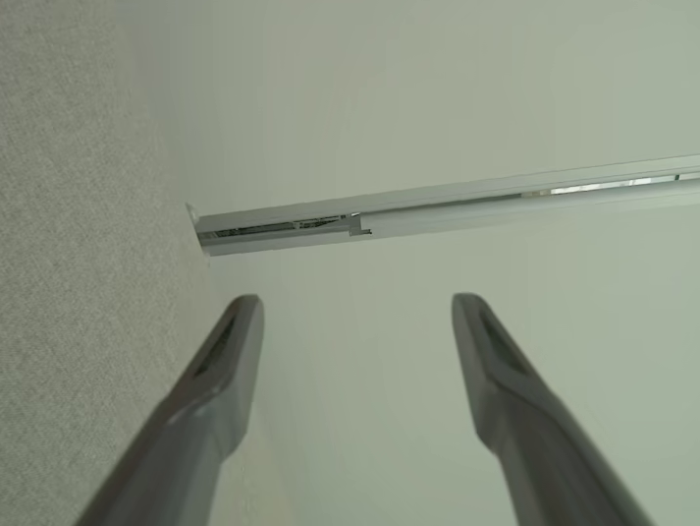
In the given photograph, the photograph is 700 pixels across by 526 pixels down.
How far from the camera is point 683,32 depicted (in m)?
0.62

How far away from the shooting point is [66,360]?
218 mm

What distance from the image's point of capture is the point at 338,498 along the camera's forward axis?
1.08 metres

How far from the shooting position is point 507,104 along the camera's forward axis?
26.67 inches

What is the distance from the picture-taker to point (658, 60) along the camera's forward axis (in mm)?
634

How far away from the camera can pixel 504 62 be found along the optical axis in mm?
651

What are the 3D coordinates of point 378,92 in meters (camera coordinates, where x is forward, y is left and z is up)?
(0.674, -0.040, 0.237)

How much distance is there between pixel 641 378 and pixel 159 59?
38.44 inches

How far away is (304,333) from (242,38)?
48.3cm

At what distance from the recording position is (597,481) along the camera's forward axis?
61 mm

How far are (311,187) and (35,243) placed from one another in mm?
550

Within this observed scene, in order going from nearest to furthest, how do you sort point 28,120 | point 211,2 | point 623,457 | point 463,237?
point 28,120
point 211,2
point 463,237
point 623,457

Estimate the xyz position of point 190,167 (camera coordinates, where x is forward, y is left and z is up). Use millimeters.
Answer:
(730, 237, 142)

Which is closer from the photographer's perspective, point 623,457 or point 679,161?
point 679,161

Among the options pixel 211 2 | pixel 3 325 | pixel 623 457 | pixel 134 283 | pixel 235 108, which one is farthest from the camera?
pixel 623 457

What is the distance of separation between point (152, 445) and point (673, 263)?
0.90 meters

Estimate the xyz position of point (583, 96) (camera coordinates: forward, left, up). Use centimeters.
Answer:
(66.6, -33.0, 23.4)

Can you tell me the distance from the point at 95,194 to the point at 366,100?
19.11 inches

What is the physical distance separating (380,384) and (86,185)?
740 mm

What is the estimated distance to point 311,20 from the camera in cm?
63.1

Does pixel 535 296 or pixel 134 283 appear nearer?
pixel 134 283

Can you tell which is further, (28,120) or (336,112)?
(336,112)

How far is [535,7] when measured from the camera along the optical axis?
0.62 m
